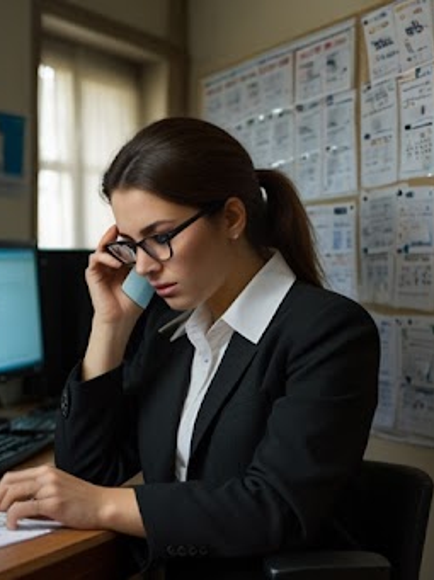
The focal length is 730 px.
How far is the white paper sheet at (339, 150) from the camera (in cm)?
238.9
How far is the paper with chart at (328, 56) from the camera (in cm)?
244.3
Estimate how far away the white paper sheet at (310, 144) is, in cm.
250.4
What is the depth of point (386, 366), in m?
2.244
